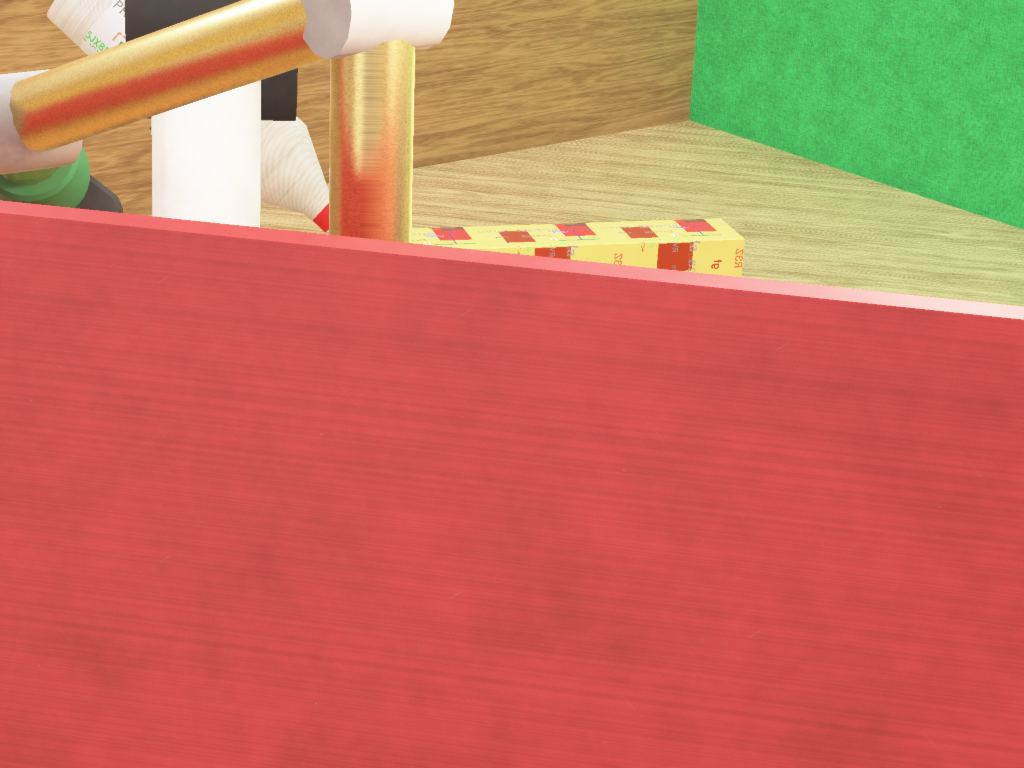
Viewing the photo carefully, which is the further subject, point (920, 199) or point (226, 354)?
point (920, 199)

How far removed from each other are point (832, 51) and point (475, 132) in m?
0.924

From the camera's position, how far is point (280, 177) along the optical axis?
6.652ft

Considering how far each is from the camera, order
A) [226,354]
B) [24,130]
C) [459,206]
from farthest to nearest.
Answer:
[459,206] → [24,130] → [226,354]

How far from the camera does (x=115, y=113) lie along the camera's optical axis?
51.37 inches

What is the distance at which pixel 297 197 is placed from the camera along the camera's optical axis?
2043mm

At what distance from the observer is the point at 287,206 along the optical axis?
2052 mm

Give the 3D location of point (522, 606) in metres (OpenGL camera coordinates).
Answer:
(0.006, -0.117, -1.203)

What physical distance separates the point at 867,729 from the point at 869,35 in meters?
4.636

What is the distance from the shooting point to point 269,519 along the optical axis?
121.2 centimetres

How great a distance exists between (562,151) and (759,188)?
1.786ft

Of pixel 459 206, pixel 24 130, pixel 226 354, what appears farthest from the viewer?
pixel 459 206

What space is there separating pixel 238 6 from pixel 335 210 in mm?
124

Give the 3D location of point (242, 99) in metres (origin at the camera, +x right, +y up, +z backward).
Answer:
(-0.205, 0.217, -1.741)

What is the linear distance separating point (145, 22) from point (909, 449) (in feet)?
2.610

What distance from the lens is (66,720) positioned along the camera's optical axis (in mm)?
1281

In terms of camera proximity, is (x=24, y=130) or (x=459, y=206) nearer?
(x=24, y=130)

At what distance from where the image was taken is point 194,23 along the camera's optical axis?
1263 mm

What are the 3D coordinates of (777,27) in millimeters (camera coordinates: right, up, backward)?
(685, 919, -5889)

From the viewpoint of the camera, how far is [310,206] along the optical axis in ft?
6.728

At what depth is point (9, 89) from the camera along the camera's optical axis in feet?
4.412

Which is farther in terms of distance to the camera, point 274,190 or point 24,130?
point 274,190

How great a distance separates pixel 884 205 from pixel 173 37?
4412 millimetres
